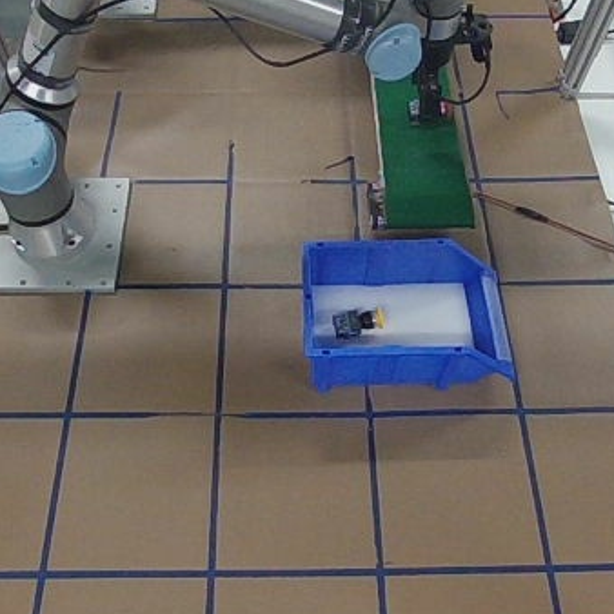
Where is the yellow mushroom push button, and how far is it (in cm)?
(347, 324), 108.1 cm
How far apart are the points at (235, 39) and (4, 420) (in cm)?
95.4
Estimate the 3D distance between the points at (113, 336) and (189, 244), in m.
0.222
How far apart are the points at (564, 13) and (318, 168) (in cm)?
81.0
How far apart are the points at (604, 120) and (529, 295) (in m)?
0.571
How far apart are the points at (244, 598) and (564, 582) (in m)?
0.445
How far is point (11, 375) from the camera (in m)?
1.094
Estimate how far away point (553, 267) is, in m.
1.188
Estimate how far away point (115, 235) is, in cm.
122.2
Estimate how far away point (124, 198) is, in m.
1.266
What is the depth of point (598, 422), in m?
1.044
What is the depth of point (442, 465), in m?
1.018
